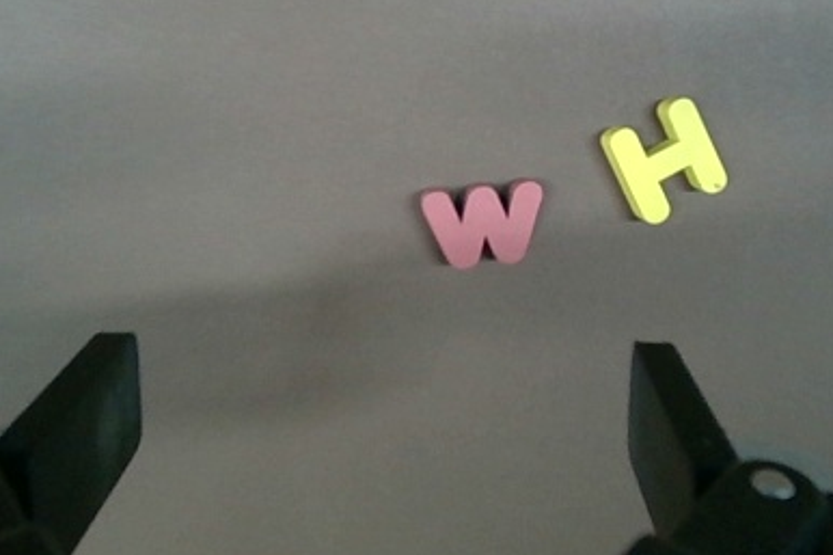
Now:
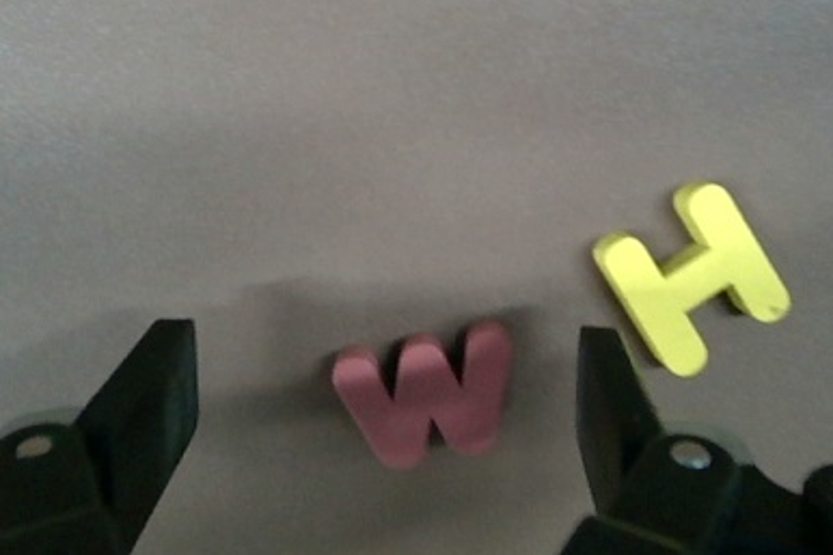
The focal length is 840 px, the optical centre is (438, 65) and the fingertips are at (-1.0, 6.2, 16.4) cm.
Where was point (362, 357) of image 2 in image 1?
[442, 192]
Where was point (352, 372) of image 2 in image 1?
[435, 201]
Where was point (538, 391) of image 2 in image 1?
[555, 229]
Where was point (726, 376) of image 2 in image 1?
[680, 227]
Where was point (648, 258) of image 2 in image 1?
[638, 143]
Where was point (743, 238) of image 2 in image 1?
[701, 136]
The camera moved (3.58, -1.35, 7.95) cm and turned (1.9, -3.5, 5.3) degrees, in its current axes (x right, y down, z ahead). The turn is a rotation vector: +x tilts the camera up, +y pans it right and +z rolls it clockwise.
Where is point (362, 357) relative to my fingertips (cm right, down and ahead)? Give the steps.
Match in image 1: (442, 192)
Lens distortion: small
Without the rotation = (442, 192) rotated by (-1.9, 3.5, -5.3) degrees = (507, 218)
Disparity in x = 507 - 362 = 145 px
Pixels from centre = 507 - 438 = 69 px
Depth = (focal length * move right - pixels from centre * move ahead) / disparity = (840 * 3.58 - 69 * 7.95) / 145 = (3007.2 - 548.55) / 145 = 2458.65 / 145 = 17.0 cm
Right of the camera = (x - centre x) * depth / focal length = (362 - 438) * 17.0 / 840 = -1.5 cm
Down from the camera = (y - centre y) * depth / focal length = (357 - 65) * 17.0 / 840 = 5.9 cm
Offset = (right, down, depth) - fingertips = (-1.5, 5.9, 17.0) - (-1.0, 6.2, 16.4) = (-0.5, -0.3, 0.6) cm
Between the fingers? maybe
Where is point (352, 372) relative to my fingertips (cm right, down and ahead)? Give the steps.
Match in image 1: (435, 201)
Lens distortion: small
Without the rotation = (435, 201) rotated by (-1.9, 3.5, -5.3) degrees = (500, 227)
Disparity in x = 500 - 352 = 148 px
Pixels from centre = 500 - 438 = 62 px
Depth = (focal length * move right - pixels from centre * move ahead) / disparity = (840 * 3.58 - 62 * 7.95) / 148 = (3007.2 - 492.9) / 148 = 2514.3 / 148 = 17.0 cm
Right of the camera = (x - centre x) * depth / focal length = (352 - 438) * 17.0 / 840 = -1.7 cm
Down from the camera = (y - centre y) * depth / focal length = (372 - 65) * 17.0 / 840 = 6.2 cm
Offset = (right, down, depth) - fingertips = (-1.7, 6.2, 17.0) - (-1.0, 6.2, 16.4) = (-0.7, 0.0, 0.6) cm
Between the fingers? maybe
